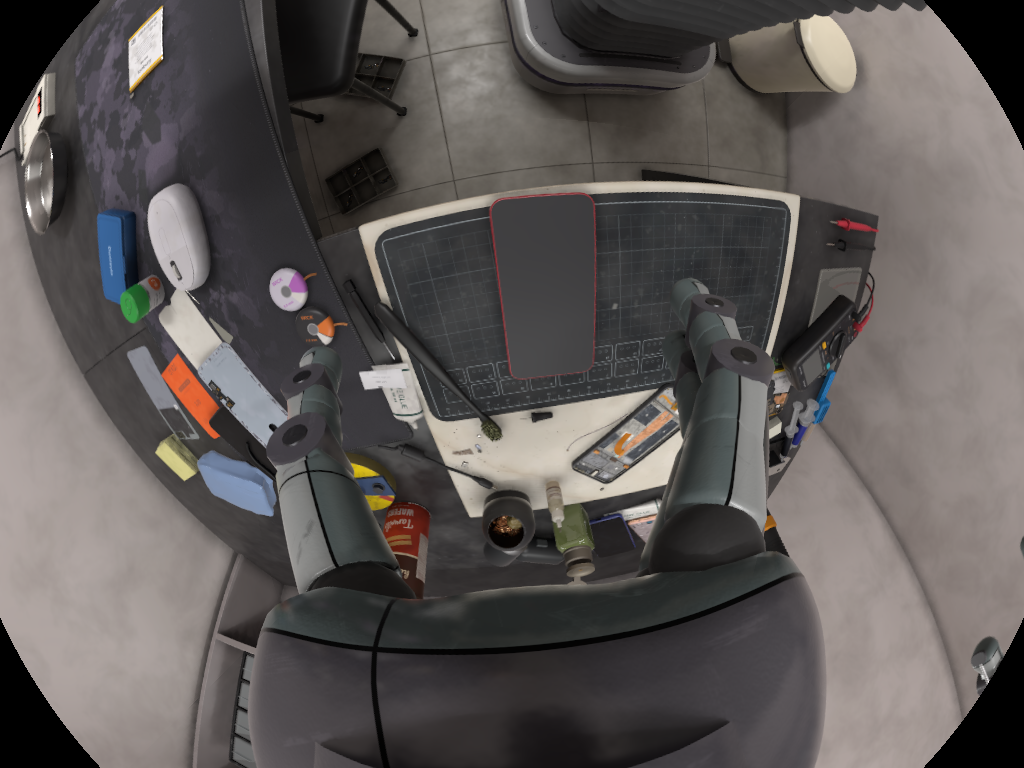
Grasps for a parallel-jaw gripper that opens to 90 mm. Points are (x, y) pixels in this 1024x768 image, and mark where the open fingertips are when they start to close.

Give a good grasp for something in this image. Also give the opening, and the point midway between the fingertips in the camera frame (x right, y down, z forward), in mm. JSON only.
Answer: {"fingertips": [[138, 271], [156, 317]], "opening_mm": 57, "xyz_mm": [-391, -96, 202]}

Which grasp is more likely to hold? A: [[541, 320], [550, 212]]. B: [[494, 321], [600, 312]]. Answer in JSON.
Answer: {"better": "B", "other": "too_narrow"}

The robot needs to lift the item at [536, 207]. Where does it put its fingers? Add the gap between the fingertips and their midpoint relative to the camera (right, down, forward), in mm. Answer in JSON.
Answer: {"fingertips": [[490, 296], [601, 286]], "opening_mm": 90, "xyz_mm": [28, -74, 263]}

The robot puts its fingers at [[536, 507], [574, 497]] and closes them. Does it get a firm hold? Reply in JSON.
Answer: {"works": true}

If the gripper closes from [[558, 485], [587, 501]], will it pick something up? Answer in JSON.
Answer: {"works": false, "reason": "misses"}

